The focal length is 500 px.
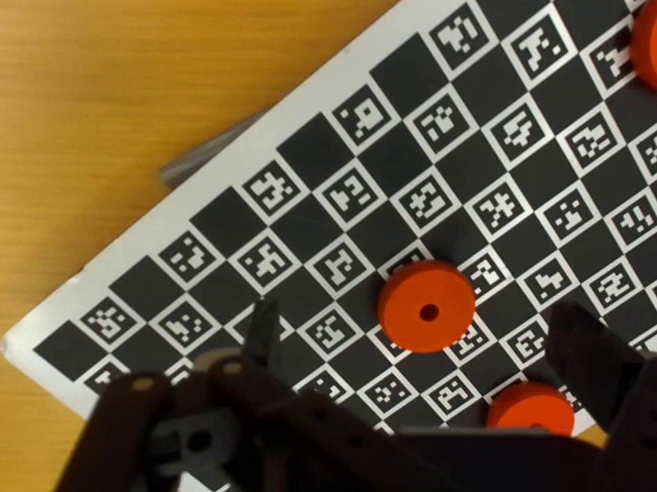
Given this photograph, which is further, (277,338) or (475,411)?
(475,411)

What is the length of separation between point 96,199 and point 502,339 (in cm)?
17.3

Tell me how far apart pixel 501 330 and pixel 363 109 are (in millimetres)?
108

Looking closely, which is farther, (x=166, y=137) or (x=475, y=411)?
(x=475, y=411)

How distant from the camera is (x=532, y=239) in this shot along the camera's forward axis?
0.196m

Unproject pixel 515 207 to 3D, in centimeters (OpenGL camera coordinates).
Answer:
(7.0, 1.5, -19.0)

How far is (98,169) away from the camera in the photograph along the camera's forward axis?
19.0 cm

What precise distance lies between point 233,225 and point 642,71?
15.0 cm

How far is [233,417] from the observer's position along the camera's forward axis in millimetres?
108

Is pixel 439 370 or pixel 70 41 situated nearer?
pixel 70 41

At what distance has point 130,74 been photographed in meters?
0.181

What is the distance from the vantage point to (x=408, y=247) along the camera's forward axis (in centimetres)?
19.1

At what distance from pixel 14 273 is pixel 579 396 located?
0.681 feet

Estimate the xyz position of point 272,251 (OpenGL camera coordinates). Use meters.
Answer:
(-0.021, -0.002, -0.186)

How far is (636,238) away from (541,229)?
4.0cm

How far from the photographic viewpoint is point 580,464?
3.45 inches

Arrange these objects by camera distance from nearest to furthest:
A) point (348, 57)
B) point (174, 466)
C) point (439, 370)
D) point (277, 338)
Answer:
1. point (174, 466)
2. point (277, 338)
3. point (348, 57)
4. point (439, 370)

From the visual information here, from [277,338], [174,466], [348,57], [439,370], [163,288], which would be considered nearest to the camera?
[174,466]

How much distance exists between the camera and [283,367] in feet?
0.670

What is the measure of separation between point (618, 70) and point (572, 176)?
38 mm

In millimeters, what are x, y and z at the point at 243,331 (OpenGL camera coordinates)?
(-33, -34, -196)

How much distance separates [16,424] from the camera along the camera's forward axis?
0.221 metres

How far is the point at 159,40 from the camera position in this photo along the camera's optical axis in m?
0.178
